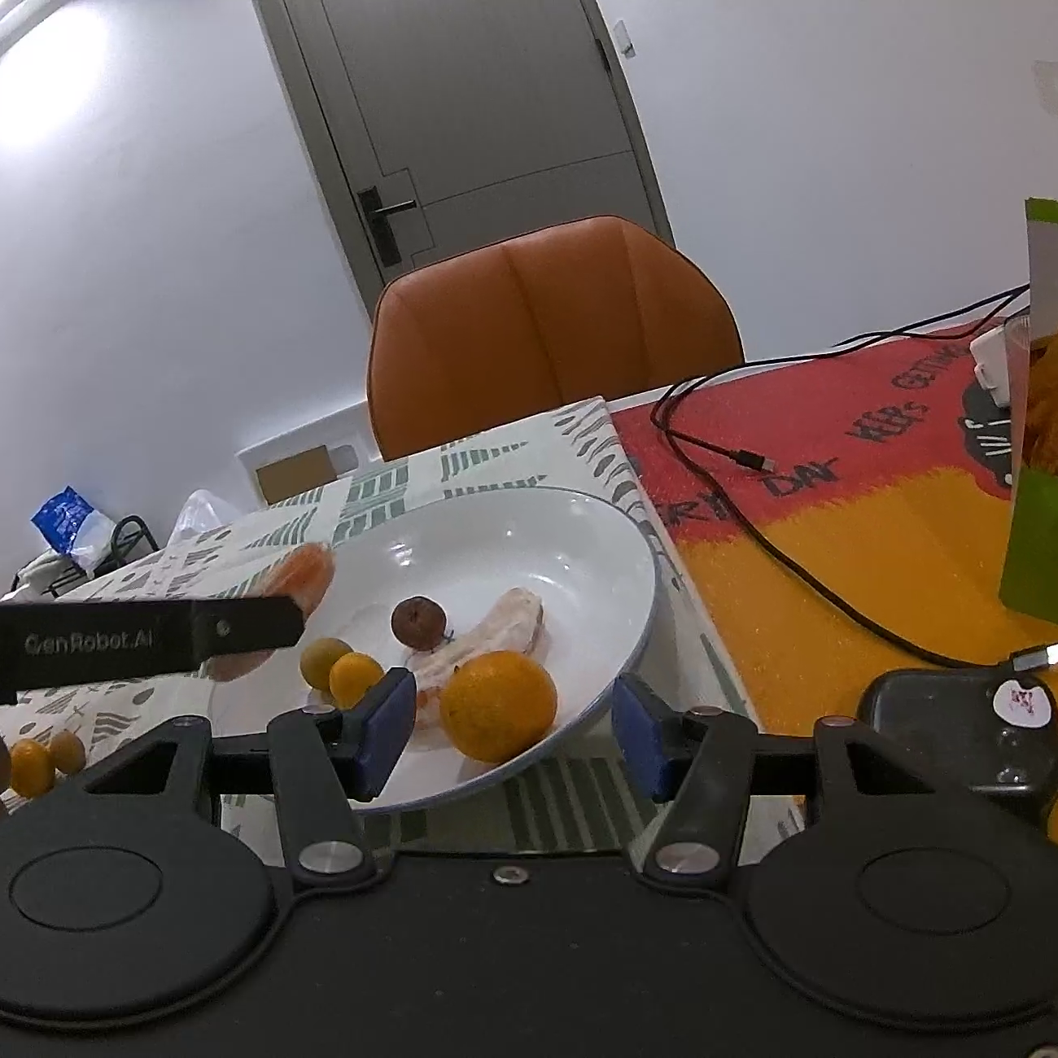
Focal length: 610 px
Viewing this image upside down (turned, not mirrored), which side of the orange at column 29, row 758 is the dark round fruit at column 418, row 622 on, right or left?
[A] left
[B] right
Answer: A
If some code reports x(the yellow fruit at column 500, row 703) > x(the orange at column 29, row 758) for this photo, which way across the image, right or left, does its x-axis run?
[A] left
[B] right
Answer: B
